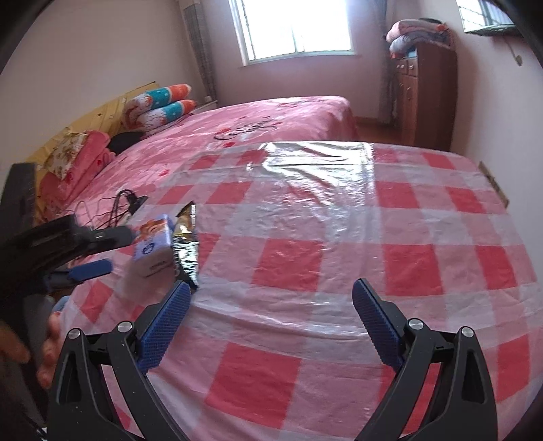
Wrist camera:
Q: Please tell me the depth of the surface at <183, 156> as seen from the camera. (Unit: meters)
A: It's 0.779 meters away.
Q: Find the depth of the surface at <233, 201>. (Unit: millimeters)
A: Looks like 272 millimeters.
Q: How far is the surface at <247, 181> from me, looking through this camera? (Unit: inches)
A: It's about 12.0 inches away.
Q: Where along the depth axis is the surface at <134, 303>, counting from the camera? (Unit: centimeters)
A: It's about 17.4 centimeters away.
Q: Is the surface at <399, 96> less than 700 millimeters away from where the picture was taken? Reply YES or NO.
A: NO
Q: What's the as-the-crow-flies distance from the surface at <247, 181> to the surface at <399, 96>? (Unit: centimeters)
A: Close to 200.9 centimeters.
